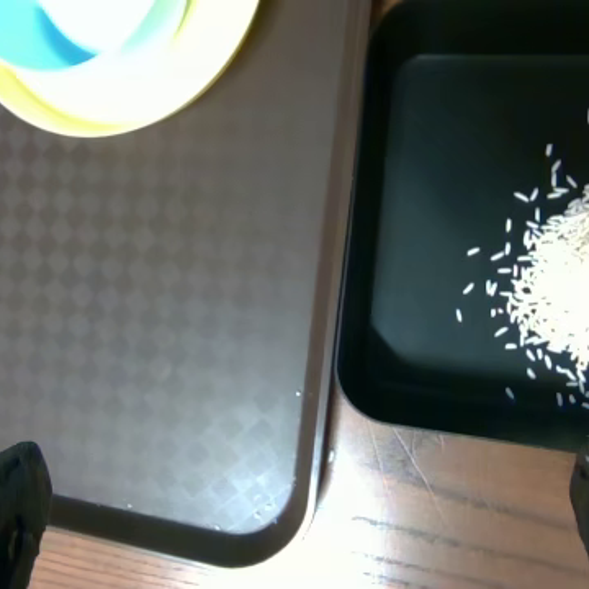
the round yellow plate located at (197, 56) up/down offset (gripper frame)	Up 68 millimetres
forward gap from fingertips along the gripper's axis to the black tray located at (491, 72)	207 millimetres
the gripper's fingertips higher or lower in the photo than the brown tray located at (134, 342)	Lower
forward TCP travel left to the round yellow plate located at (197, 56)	237 millimetres
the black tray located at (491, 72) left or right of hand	Right
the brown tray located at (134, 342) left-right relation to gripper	Left
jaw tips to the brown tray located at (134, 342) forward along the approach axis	188 millimetres
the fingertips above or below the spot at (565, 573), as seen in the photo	Above
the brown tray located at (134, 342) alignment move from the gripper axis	Left 94 millimetres; down 79 millimetres
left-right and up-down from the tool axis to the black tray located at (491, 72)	Right 92 millimetres; up 62 millimetres
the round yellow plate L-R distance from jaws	Left 56 millimetres
